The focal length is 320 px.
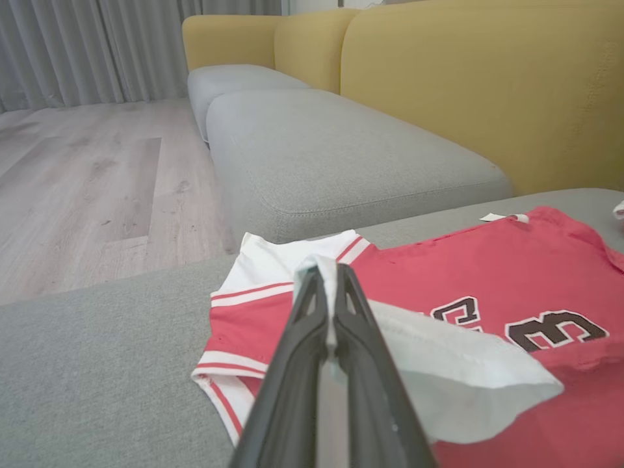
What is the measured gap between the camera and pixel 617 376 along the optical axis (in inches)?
7.57

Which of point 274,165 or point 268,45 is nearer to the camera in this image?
point 274,165

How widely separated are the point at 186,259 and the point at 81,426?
806mm

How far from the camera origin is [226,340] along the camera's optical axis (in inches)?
9.12

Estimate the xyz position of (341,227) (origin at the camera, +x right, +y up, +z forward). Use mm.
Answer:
(49, 11, 525)

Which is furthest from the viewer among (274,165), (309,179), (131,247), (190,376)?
(131,247)

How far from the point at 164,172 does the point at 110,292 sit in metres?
1.383

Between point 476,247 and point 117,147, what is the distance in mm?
2084

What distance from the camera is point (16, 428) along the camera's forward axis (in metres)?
0.187

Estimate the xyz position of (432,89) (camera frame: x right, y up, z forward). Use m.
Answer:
(0.348, 0.418, 0.907)

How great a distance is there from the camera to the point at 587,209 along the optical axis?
430mm

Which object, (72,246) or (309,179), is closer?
(309,179)

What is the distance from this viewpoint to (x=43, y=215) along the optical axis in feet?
3.939

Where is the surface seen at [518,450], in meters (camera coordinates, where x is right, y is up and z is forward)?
(0.112, -0.118, 0.157)

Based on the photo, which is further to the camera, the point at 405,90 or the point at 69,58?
the point at 69,58

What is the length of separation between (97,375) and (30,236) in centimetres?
117.6

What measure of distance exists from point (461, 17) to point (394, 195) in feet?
1.935

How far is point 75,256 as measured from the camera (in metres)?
0.981

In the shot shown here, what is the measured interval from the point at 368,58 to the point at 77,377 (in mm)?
1323

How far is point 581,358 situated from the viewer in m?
0.189

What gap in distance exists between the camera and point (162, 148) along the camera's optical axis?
1.855 meters

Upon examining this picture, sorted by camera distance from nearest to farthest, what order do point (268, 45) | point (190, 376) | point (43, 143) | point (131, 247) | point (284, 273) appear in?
point (190, 376)
point (284, 273)
point (131, 247)
point (43, 143)
point (268, 45)

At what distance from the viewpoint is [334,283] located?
0.090 metres
